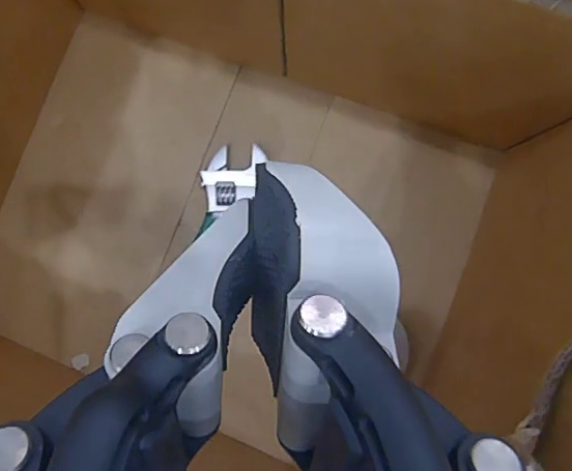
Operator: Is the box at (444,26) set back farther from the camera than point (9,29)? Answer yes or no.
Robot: No.
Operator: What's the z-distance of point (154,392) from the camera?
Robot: 0.080 meters.
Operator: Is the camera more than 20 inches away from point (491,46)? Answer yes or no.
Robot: No.
